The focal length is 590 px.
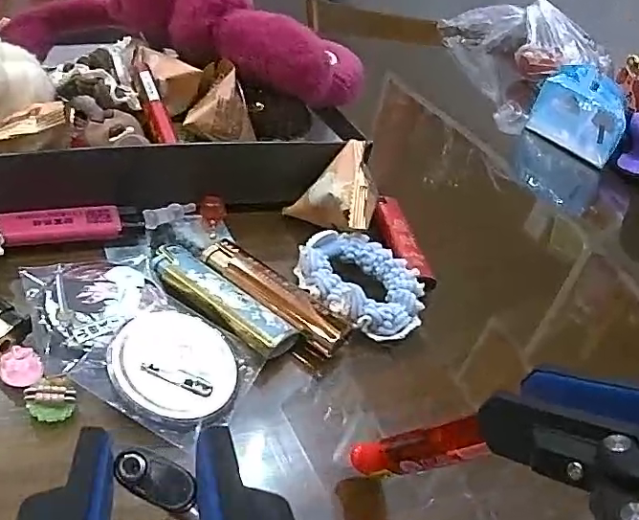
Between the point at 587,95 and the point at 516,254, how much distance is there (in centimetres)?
28.4

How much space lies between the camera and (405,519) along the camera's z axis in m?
0.214

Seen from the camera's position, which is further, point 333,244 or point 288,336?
point 333,244

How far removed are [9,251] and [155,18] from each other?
0.191m

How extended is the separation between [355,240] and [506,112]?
1.327ft

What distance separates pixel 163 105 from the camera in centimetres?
32.1

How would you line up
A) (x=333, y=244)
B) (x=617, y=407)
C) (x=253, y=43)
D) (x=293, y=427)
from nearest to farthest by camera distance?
1. (x=617, y=407)
2. (x=293, y=427)
3. (x=333, y=244)
4. (x=253, y=43)

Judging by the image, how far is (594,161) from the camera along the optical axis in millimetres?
580

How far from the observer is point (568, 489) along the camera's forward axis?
247mm

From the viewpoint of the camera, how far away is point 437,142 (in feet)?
1.654

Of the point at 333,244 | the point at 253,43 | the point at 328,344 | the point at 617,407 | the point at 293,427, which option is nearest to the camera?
the point at 617,407

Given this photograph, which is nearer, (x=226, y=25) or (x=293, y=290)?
(x=293, y=290)

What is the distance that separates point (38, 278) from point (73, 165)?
2.52 inches

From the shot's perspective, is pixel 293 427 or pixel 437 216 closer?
pixel 293 427

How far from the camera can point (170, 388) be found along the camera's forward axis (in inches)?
8.54

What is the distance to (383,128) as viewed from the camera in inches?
19.45

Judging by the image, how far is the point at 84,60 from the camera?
1.131 ft

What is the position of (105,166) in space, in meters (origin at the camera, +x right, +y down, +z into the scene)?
(-0.106, -0.048, 0.280)

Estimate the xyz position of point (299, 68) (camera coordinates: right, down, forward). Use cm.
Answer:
(-0.8, -11.3, 33.9)

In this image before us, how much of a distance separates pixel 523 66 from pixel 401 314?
2.044 feet

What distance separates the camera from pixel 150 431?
0.680 feet

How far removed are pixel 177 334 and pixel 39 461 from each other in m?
0.078

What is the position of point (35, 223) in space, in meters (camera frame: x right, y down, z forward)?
(-0.140, -0.019, 0.268)
